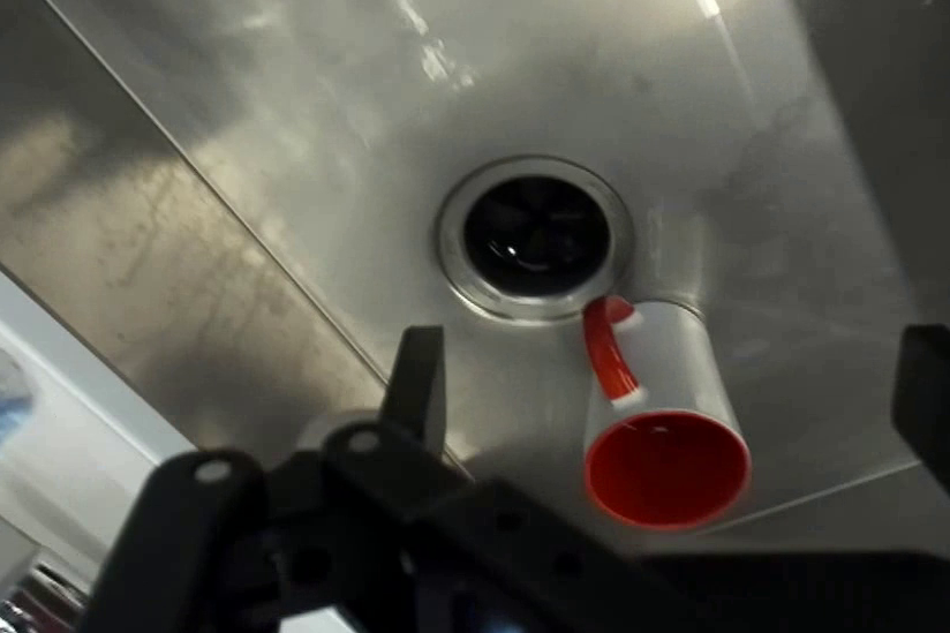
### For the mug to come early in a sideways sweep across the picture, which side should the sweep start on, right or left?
Right.

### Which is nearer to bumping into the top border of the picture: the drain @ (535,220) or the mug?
The drain.

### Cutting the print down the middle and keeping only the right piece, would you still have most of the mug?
Yes.

